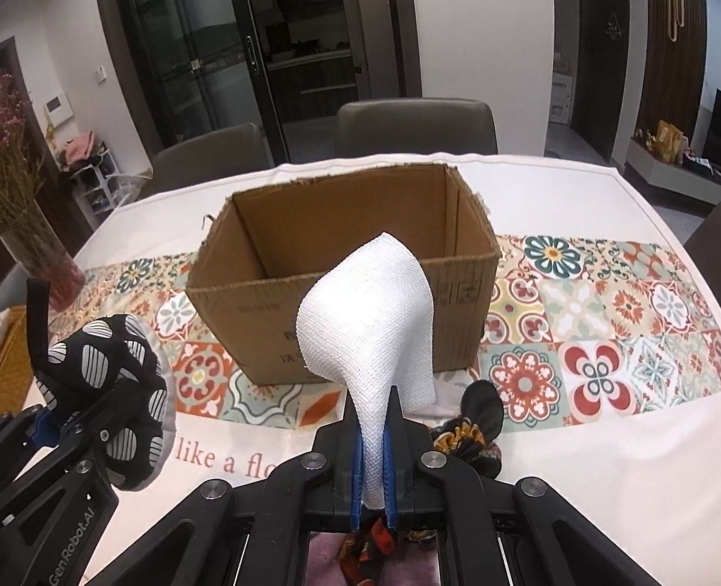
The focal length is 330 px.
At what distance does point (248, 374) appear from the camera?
312 mm

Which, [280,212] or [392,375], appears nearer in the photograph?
[392,375]

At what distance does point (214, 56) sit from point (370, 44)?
788mm

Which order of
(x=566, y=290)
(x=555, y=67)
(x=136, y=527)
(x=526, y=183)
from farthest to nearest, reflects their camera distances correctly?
(x=555, y=67), (x=526, y=183), (x=566, y=290), (x=136, y=527)

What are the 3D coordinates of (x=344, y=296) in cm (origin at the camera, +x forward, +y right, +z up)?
(11.7, -0.6, -0.1)

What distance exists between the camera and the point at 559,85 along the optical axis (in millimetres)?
2475

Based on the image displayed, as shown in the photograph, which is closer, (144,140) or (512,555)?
(512,555)

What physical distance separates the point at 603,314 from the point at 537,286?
0.326 ft

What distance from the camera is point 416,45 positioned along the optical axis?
106.5 centimetres

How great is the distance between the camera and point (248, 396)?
1.081 feet

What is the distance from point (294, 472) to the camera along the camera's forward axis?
0.07 meters

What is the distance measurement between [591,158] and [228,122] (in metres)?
2.87

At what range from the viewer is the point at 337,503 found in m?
0.07

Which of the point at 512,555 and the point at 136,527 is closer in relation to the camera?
the point at 512,555

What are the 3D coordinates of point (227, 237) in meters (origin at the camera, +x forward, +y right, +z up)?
(0.306, -0.134, 0.057)

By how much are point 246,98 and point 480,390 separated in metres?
1.76

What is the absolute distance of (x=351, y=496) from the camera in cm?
6.7

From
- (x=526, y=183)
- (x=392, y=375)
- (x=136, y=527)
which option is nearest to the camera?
(x=392, y=375)

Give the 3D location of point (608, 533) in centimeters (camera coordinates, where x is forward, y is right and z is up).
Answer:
(16.6, 22.4, -21.4)

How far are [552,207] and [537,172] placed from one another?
5.72 inches

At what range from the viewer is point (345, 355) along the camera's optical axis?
0.11m

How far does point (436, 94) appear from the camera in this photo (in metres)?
1.23

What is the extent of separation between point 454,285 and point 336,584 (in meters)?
0.25
